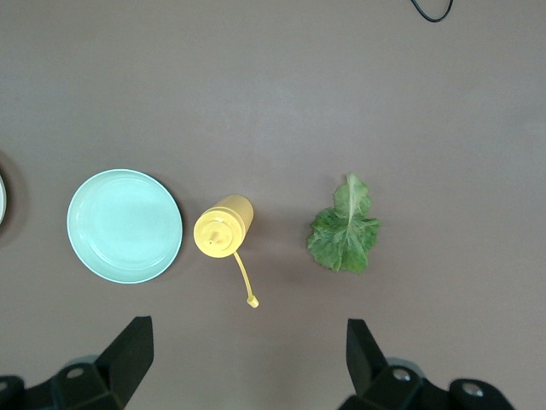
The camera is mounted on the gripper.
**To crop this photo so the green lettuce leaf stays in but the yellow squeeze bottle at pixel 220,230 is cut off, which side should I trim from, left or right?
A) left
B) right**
A)

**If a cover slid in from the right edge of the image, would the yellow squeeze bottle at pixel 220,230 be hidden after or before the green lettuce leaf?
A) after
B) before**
A)

